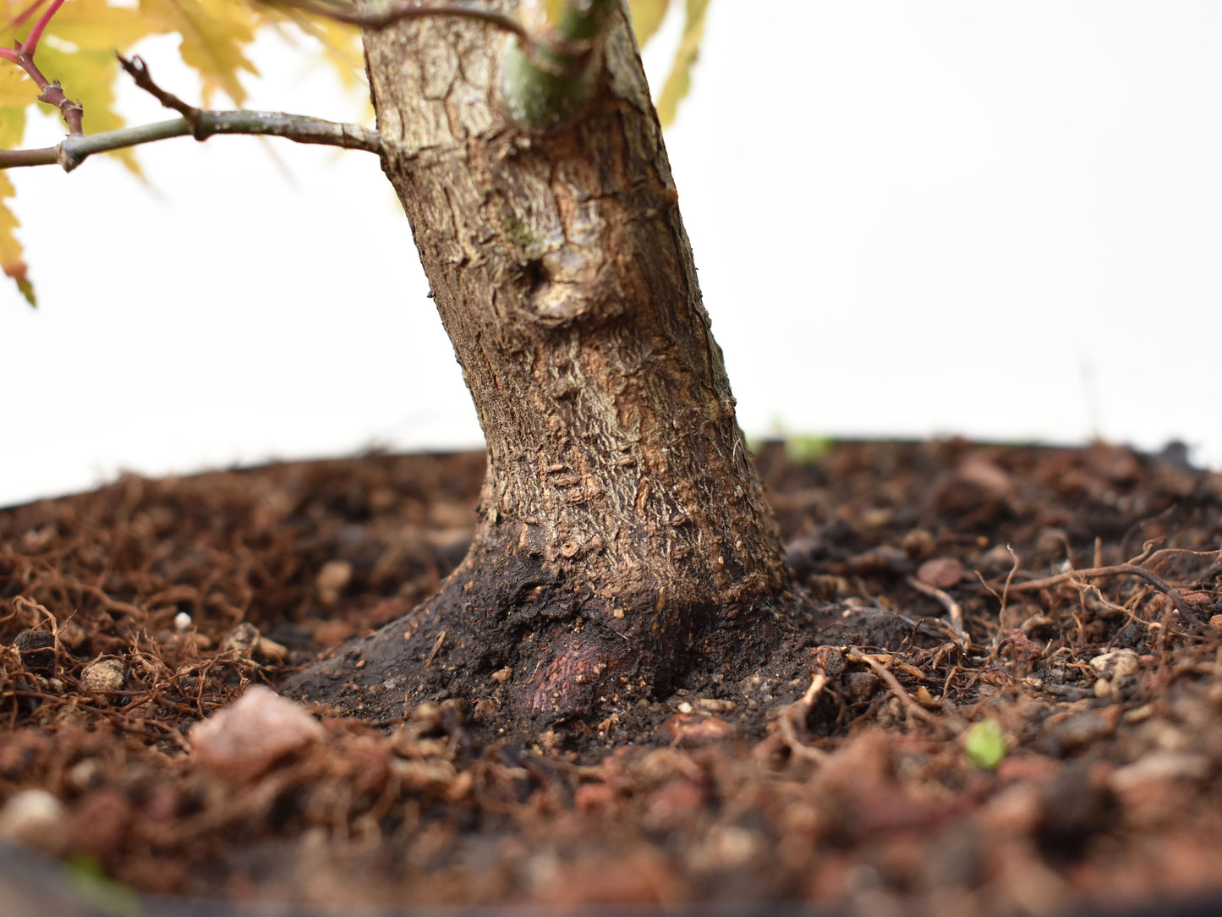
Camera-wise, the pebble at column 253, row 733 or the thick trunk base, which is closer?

the pebble

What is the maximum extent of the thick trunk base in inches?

2.0 inches

